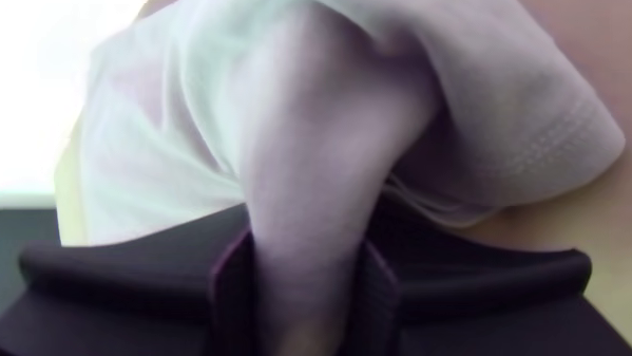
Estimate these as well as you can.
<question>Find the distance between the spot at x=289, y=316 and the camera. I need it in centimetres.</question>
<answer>The camera is 7.7 centimetres from the spot at x=289, y=316.</answer>
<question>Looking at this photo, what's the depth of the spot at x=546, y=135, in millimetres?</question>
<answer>That's 70 millimetres.</answer>
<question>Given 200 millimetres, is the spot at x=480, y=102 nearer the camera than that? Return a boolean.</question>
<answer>True</answer>
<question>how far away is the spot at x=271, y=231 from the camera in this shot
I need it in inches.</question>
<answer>3.0 inches from the camera.</answer>
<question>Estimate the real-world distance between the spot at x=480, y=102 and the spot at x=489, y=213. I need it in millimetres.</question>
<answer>Somewhere around 30 millimetres.</answer>
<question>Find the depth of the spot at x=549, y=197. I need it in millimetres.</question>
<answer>That's 75 millimetres.</answer>
